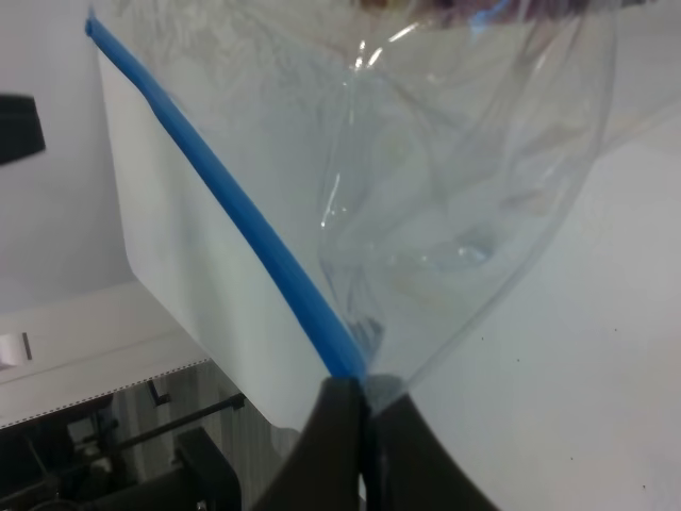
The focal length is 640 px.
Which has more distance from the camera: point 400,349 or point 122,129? point 122,129
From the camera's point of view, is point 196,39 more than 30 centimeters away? yep
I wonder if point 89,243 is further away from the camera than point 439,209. yep
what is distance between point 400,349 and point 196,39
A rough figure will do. around 30 centimeters
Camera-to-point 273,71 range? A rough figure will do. around 41 centimeters
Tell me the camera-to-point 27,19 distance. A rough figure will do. around 68 centimeters
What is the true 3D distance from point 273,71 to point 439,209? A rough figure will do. around 17 centimeters
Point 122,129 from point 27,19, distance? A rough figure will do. around 14 centimeters
